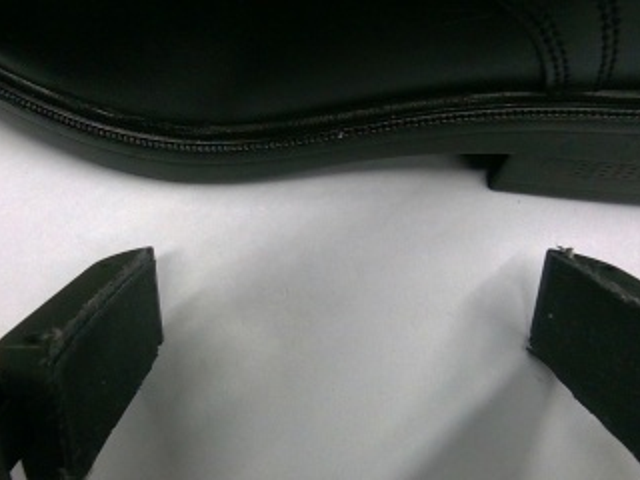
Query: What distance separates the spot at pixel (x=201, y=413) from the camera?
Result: 10.3 cm
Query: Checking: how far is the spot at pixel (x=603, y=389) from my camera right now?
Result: 7.5 cm
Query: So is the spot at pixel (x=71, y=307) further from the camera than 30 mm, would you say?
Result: yes
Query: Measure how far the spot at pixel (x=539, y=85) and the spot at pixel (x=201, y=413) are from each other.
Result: 10.5 cm
